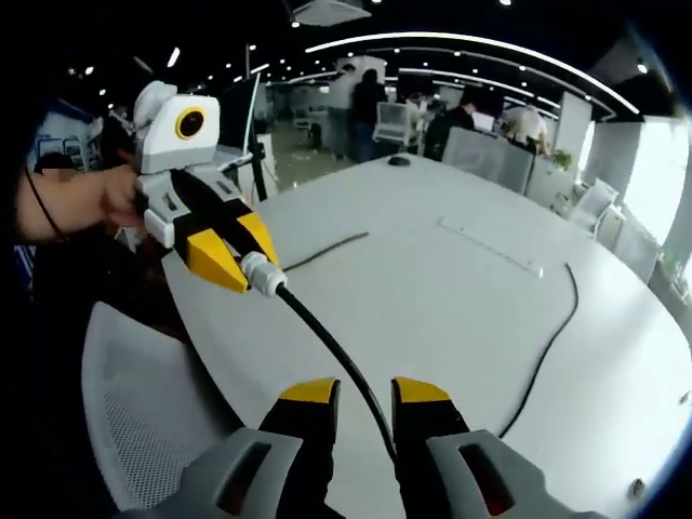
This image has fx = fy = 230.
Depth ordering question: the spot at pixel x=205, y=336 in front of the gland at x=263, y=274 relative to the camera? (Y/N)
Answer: N.
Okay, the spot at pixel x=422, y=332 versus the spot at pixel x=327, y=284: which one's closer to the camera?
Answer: The spot at pixel x=422, y=332.
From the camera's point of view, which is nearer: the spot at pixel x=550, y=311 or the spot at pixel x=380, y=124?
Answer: The spot at pixel x=550, y=311.
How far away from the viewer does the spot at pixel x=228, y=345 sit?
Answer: About 28.8 cm.
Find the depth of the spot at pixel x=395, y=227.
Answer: About 52.9 cm.
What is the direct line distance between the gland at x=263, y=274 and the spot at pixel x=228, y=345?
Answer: About 24.0 cm.
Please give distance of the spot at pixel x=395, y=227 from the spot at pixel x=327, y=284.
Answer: About 23.5 cm.
